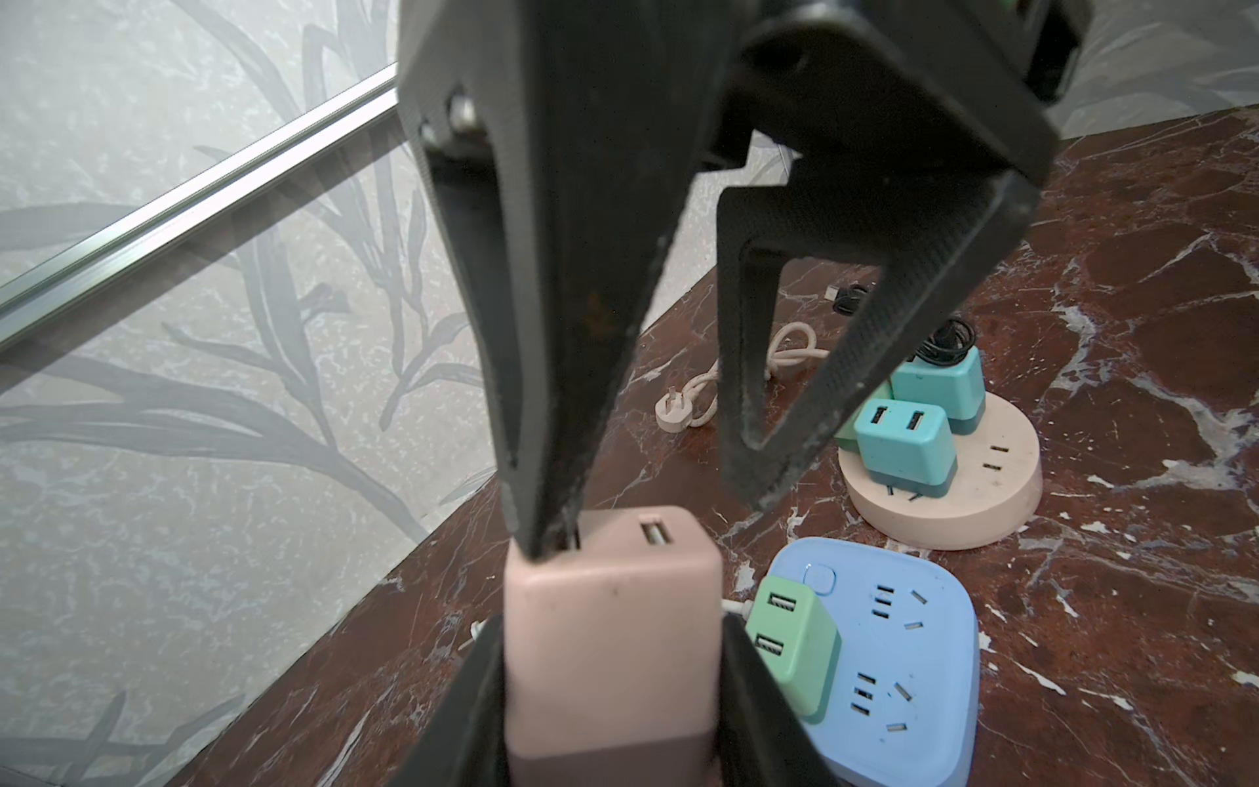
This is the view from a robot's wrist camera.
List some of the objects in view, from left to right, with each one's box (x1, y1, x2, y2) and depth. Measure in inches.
white power plug: [655, 387, 693, 433]; 16.8 in
blue power strip: [769, 538, 979, 787]; 7.4 in
round beige power strip: [839, 393, 1043, 550]; 9.1 in
teal usb charger: [854, 399, 957, 498]; 9.0 in
teal usb charger: [890, 346, 986, 435]; 9.6 in

